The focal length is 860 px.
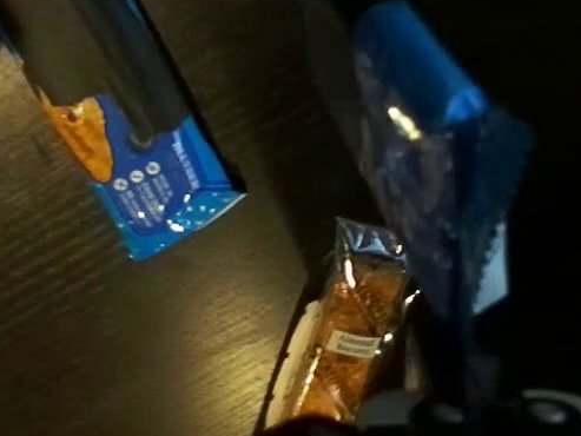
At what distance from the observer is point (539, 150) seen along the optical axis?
339 mm

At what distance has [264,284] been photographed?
0.352 m

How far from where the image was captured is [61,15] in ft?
0.908

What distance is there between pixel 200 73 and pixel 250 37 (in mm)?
21

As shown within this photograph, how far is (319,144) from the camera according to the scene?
0.323m

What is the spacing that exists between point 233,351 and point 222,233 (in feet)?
0.196

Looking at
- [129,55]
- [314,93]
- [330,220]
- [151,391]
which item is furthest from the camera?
[151,391]

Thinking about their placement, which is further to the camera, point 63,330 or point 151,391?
point 151,391

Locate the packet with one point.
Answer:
(416, 118)

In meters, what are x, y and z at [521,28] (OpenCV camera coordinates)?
(0.082, -0.067, 0.311)

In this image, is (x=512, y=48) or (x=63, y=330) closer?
(x=512, y=48)

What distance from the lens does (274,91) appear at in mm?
310

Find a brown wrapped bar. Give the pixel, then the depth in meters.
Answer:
(352, 342), 0.349 meters

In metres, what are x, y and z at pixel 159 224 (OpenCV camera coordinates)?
(-0.047, 0.003, 0.312)

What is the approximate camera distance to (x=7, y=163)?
1.018 feet

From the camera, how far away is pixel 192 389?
37.6 cm

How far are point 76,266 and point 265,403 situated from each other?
109 millimetres

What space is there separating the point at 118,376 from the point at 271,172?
115 millimetres

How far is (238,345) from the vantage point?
1.205 feet
